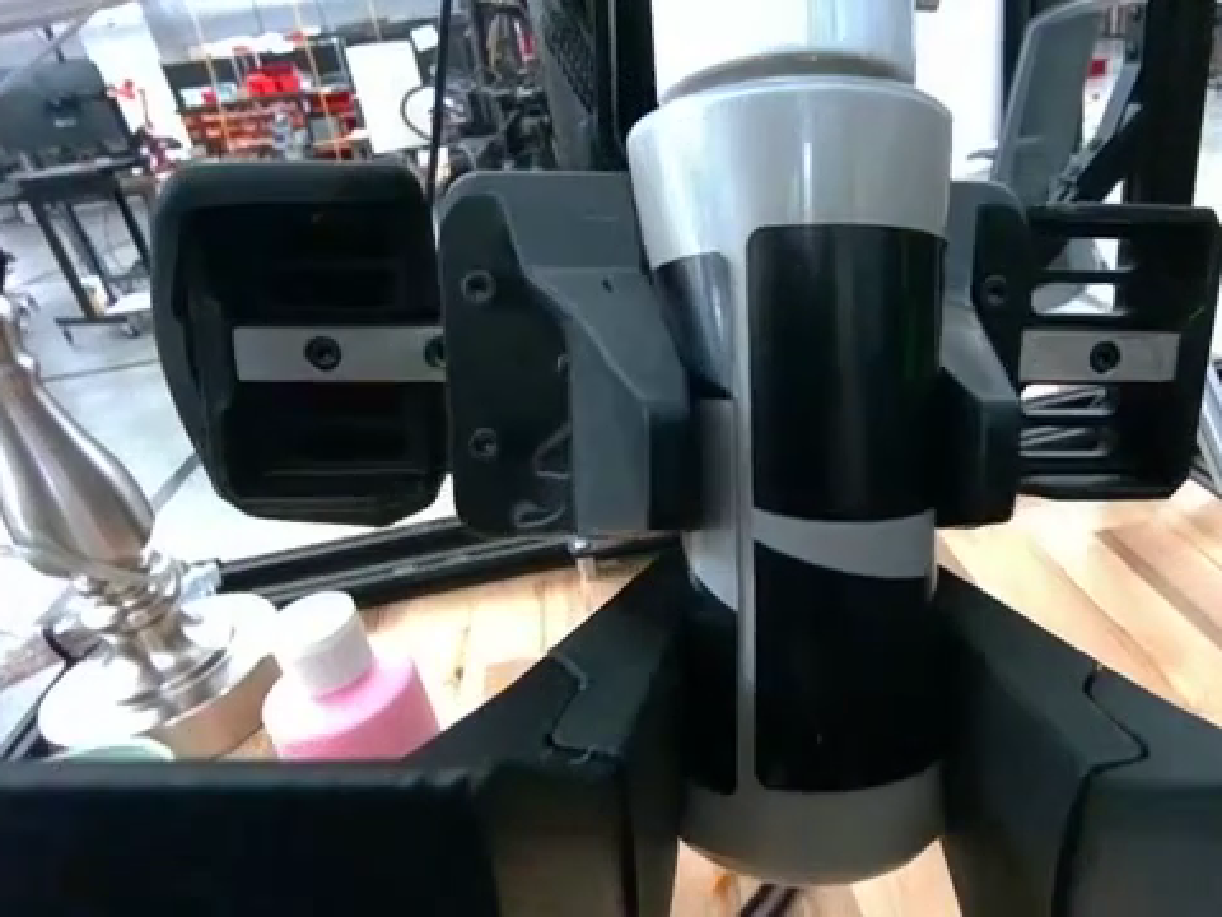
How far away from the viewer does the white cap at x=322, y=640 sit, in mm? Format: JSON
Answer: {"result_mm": 264}
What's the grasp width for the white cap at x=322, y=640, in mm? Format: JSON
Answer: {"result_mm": 28}
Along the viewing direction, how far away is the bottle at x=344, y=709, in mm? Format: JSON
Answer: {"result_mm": 264}
